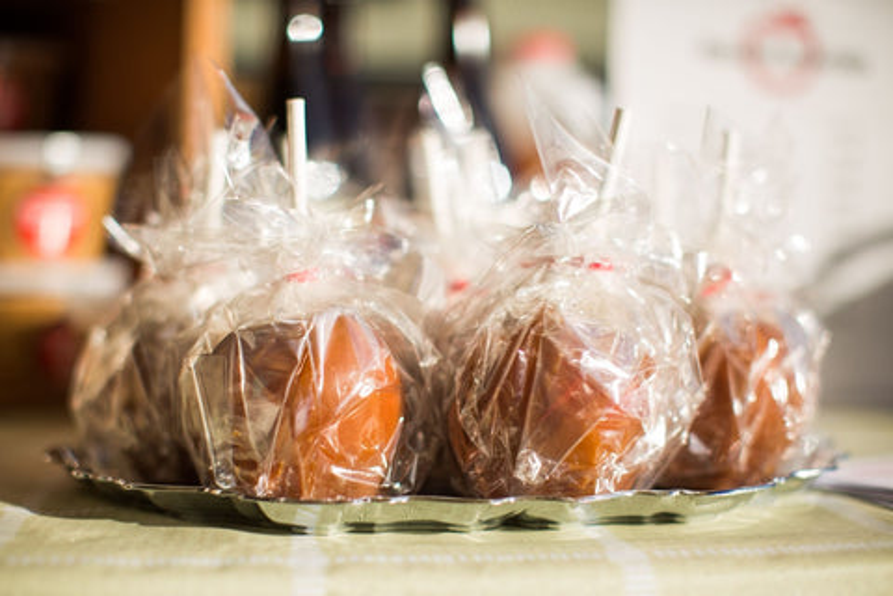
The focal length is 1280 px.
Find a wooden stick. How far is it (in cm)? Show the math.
Location: (298, 151)
Edges: (294, 97), (300, 211)
Size in the image = sqrt((300 - 294)^2 + (211 - 97)^2) = 114 px
Physical size: about 4.7 cm
Distance = focal length * physical size / size in the image = 1280 * 4.7 / 114 = 52.8 cm
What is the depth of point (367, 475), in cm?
51.2
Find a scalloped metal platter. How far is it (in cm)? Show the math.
Location: (434, 503)
Edges: (60, 464), (830, 464)
Size in the image = 830 - 60 = 770 px
Physical size: about 30.1 cm
Distance = focal length * physical size / size in the image = 1280 * 30.1 / 770 = 50.0 cm
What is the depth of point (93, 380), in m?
0.60
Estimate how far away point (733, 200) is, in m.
0.59
